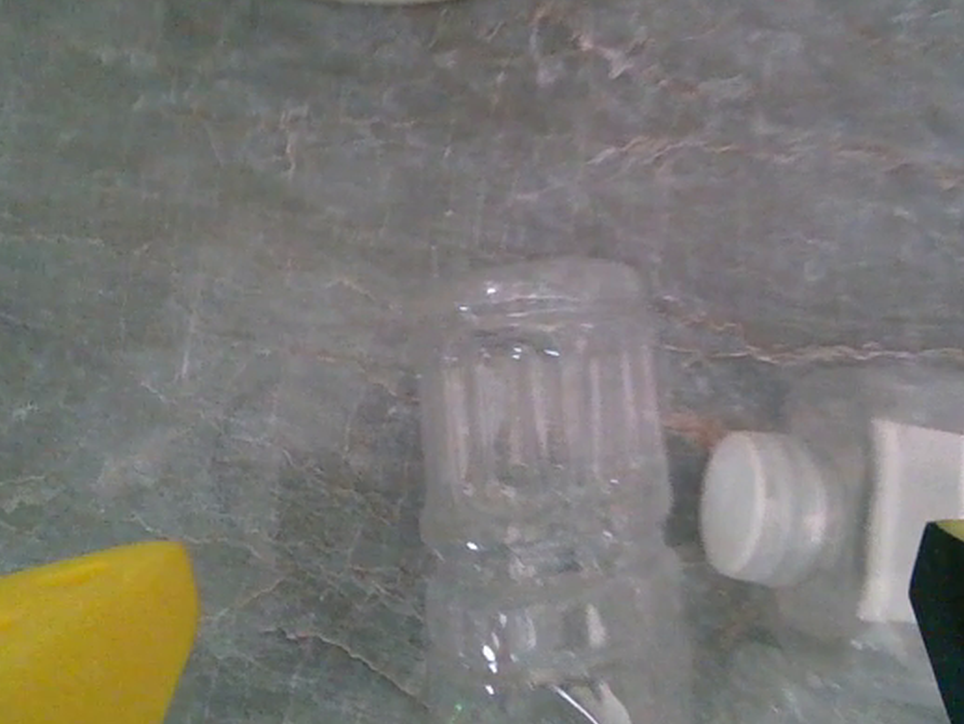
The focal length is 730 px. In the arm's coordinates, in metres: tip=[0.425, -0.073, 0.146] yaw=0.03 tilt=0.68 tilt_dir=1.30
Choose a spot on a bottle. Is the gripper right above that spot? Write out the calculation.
Bottle: at (557, 633)
Going straight down, the gripper lands at: (478, 507)
Gap right in the image ≈ 0.016 m
Gap up in the image ≈ -0.026 m
Image right, in the arm's axes = (cos(yaw), sin(yaw)) = (cos(0.03), sin(0.03)) = (1.000, 0.030)
Image up, in the arm's axes = (-sin(yaw), cos(yaw)) = (-0.030, 1.000)
Move = gap right · image right + gap up · image up = 0.016 · (1.000, 0.030) + (-0.026) · (-0.030, 1.000) = (0.017, -0.026) m
Goal = tip + move = (0.425, -0.073) + (0.017, -0.026) = (0.442, -0.099) m
Length of the move = √(0.017² + (-0.026)²) = 0.031 m
Lined up (within 0.02 m)? 0.031 ≥ 0.02, so no
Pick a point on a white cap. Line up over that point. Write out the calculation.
White cap: at (763, 501)
Going straight down, the gripper lands at: (478, 507)
Gap right in the image ≈ 0.073 m
Gap up in the image ≈ -0.001 m
Image right, in the arm's axes = (cos(yaw), sin(yaw)) = (cos(0.03), sin(0.03)) = (1.000, 0.030)
Image up, in the arm's axes = (-sin(yaw), cos(yaw)) = (-0.030, 1.000)
Move = gap right · image right + gap up · image up = 0.073 · (1.000, 0.030) + (-0.001) · (-0.030, 1.000) = (0.073, 0.001) m
Goal = tip + move = (0.425, -0.073) + (0.073, 0.001) = (0.498, -0.072) m
Length of the move = √(0.073² + 0.001²) = 0.073 m
Lined up before moving (within 0.02 m)? 0.073 ≥ 0.02, so no
